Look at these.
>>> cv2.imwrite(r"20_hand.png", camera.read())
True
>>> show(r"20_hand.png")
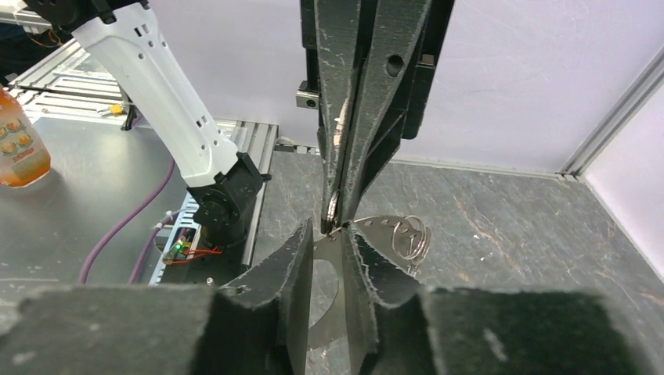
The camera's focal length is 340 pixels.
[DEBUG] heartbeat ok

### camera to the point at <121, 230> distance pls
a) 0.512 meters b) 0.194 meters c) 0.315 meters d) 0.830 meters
a) 0.512 meters

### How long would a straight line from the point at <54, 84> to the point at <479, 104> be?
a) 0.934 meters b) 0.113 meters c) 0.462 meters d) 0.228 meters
a) 0.934 meters

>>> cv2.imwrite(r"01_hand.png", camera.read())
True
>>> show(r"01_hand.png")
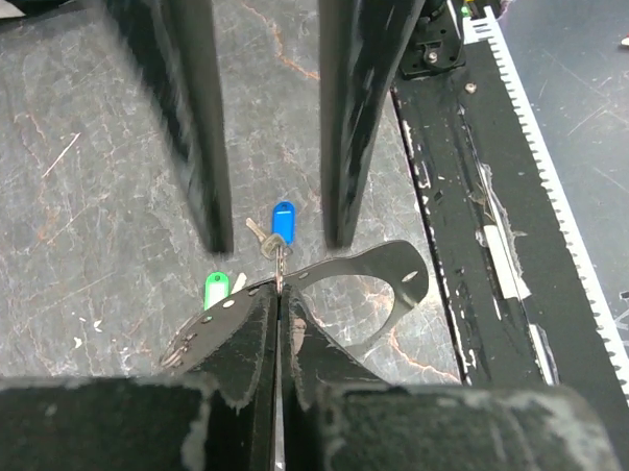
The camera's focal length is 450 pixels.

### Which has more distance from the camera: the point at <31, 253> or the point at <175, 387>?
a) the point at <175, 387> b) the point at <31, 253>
b) the point at <31, 253>

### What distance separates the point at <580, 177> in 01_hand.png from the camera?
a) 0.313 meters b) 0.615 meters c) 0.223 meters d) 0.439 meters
d) 0.439 meters

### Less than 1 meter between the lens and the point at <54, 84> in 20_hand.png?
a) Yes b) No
a) Yes

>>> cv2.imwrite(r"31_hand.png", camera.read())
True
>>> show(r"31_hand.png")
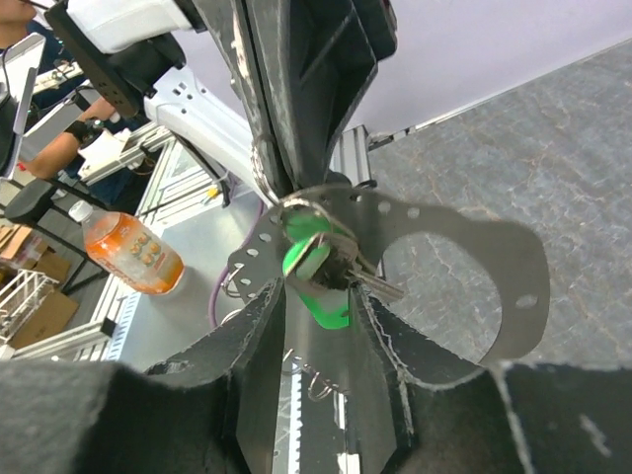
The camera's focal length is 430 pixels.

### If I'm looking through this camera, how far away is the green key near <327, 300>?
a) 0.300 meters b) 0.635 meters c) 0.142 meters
c) 0.142 meters

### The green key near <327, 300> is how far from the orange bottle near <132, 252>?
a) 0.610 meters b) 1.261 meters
a) 0.610 meters

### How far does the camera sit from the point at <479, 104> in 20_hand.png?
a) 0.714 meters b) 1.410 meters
a) 0.714 meters

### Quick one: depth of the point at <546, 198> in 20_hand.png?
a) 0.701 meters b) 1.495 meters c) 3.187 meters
a) 0.701 meters

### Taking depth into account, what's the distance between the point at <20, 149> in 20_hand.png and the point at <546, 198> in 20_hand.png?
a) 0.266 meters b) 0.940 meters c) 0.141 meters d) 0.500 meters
b) 0.940 meters

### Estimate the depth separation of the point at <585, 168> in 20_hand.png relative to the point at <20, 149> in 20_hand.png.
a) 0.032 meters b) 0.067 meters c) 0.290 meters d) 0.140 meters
c) 0.290 meters

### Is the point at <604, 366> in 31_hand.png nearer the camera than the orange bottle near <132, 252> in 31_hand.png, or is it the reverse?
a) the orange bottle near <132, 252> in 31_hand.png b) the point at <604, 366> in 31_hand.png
b) the point at <604, 366> in 31_hand.png

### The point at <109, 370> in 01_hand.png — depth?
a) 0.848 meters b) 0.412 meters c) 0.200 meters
b) 0.412 meters

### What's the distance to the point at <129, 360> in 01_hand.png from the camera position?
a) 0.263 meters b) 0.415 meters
b) 0.415 meters

